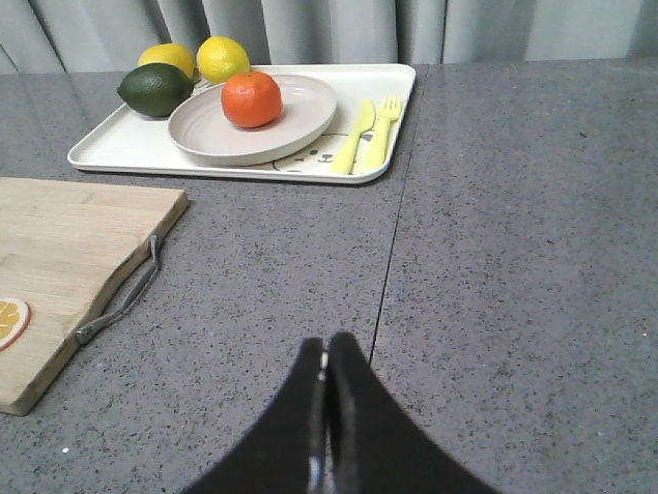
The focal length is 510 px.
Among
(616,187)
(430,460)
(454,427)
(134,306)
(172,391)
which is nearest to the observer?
(430,460)

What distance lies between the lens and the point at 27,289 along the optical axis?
417 mm

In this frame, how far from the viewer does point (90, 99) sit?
2.392 ft

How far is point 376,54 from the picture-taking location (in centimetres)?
70.8

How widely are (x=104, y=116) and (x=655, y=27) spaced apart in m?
0.72

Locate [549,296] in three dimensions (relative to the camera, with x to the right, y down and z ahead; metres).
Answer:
(0.158, 0.035, 0.370)

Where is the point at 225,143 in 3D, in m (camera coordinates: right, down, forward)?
(-0.120, -0.120, 0.586)

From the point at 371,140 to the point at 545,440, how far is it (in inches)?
13.89

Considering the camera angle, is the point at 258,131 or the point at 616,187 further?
the point at 258,131

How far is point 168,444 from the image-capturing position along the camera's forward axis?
0.32m

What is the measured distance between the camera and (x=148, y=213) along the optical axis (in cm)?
47.7

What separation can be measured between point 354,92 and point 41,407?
484 mm

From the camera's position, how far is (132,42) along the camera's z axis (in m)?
0.78

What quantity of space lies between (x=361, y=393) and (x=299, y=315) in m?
0.30

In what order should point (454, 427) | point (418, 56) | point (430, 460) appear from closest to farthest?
point (430, 460) → point (454, 427) → point (418, 56)

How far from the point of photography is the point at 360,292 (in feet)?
1.29

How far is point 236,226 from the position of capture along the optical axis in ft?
1.55

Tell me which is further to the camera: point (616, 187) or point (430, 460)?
point (616, 187)

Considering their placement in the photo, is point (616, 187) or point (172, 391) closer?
point (172, 391)

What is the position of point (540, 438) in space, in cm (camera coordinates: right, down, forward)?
(12.0, 10.8, 29.5)

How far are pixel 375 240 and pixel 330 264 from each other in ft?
0.15

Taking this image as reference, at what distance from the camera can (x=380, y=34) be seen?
0.69 m

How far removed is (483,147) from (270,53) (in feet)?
1.26
